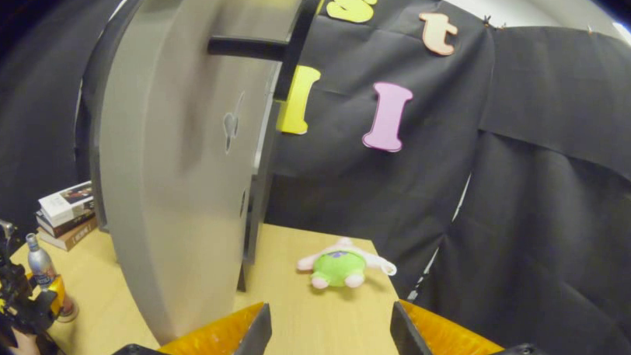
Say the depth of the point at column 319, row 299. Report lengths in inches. 21.3 in
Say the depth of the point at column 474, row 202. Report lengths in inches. 35.7 in
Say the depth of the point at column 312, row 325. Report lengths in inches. 17.6 in
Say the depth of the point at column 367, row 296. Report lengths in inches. 22.6 in
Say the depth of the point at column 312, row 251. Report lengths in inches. 29.3 in
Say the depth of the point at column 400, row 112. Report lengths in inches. 36.2 in
